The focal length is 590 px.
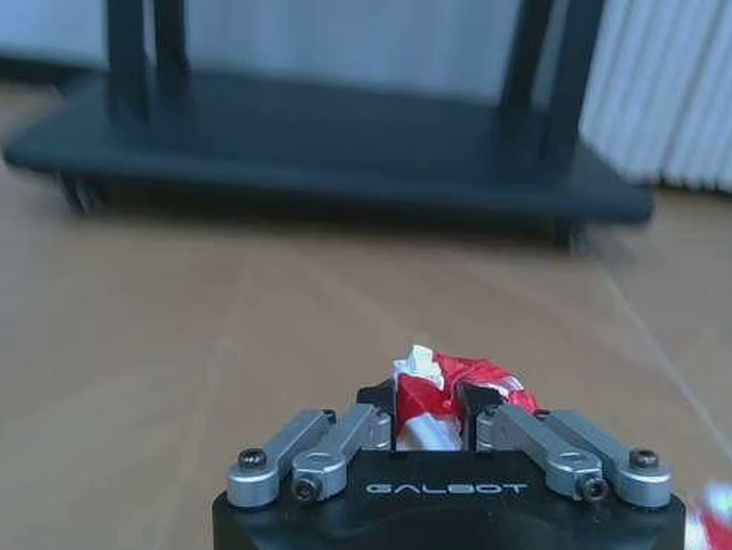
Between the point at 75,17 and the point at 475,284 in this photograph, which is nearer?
the point at 475,284

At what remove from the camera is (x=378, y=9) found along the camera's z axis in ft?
3.06

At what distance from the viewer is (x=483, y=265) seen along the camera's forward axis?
25.78 inches

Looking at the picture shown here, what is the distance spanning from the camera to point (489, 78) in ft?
3.24

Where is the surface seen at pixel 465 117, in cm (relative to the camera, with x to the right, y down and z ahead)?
(14.9, -23.6, 86.3)

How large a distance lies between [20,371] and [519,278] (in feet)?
1.54

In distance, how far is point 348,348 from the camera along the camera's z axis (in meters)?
0.50

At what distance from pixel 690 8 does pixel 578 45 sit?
0.25m

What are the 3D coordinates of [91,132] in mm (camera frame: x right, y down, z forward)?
(-288, -150, 626)

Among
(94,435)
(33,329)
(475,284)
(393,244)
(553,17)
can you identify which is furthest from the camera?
(553,17)

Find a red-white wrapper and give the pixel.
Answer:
(450, 387)

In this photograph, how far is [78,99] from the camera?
0.71 m

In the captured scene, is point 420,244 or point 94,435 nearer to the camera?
point 94,435

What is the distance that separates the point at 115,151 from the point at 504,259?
0.43m

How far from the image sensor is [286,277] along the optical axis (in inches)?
23.01

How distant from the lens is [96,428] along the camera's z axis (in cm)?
39.6

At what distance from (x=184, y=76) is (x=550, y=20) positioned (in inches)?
21.24

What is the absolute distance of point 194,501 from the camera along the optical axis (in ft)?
1.17
